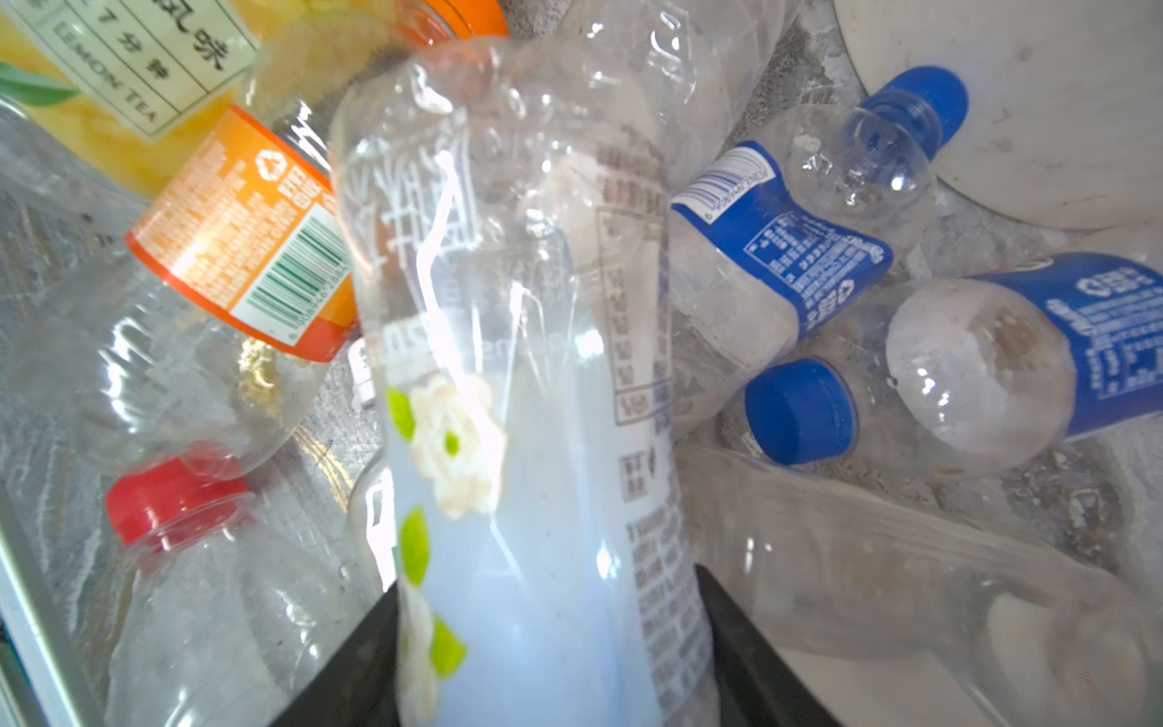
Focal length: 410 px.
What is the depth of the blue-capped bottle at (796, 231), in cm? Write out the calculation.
Actual size: about 5.9 cm
Endpoints: (730, 150), (852, 300)
Size in pixels = sqrt((852 - 730)^2 + (300 - 150)^2) = 193 px
Distance from the camera = focal length * actual size / size in pixels = 410 * 5.9 / 193 = 12.5 cm
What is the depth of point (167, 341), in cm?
10.7
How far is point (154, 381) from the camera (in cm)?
10.7
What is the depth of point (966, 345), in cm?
12.2
